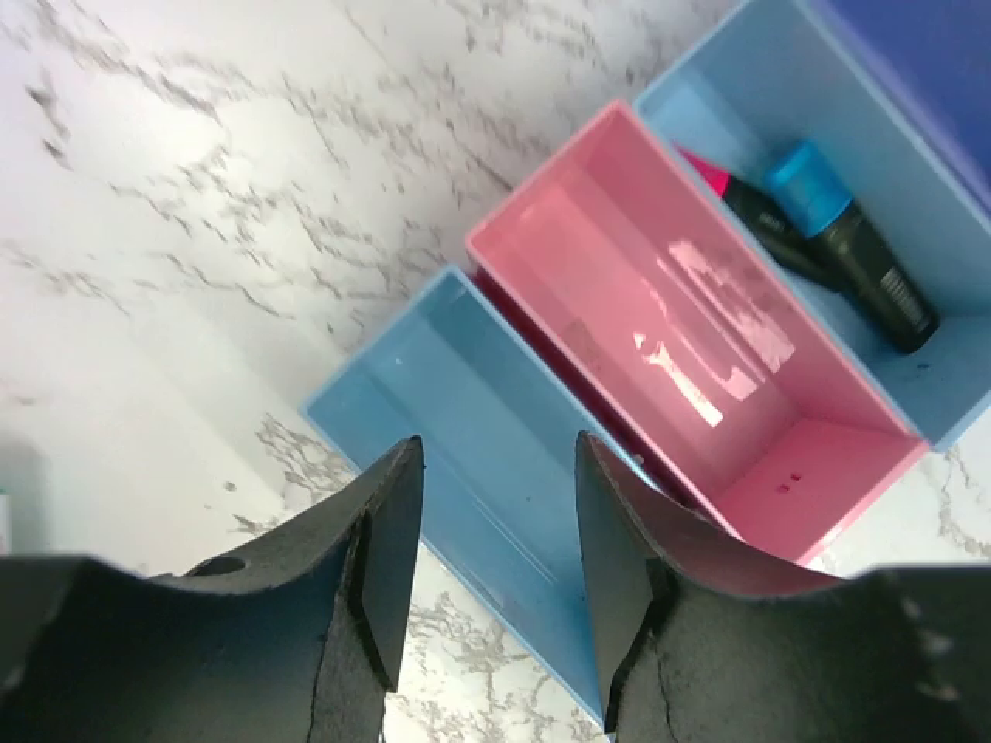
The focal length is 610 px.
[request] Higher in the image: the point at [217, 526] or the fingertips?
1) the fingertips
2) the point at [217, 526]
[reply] 1
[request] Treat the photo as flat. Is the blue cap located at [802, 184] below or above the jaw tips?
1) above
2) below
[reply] 1
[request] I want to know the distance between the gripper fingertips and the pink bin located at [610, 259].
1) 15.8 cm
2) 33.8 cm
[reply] 1
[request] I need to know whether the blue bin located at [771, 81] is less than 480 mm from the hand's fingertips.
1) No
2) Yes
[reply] 2
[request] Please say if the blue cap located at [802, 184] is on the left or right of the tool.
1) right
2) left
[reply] 1
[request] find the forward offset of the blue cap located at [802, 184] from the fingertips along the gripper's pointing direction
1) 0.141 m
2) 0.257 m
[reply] 1
